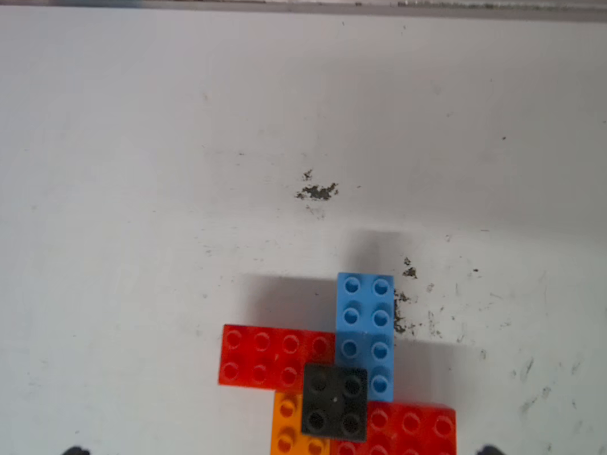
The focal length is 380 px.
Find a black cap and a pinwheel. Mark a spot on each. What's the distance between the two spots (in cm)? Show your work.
Black cap: at (335, 402), depth ≈ 18.6 cm
Pinwheel: at (342, 447), depth ≈ 19.7 cm
Gap across the image ≈ 2.6 cm
Depth gap = 19.7 − 18.6 = 1.1 cm
Total distance = √(gap across the image² + depth gap²) = √(2.6² + 1.1²) = 2.8 cm
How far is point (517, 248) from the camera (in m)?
0.251
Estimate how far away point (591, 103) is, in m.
0.267
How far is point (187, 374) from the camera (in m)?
0.254
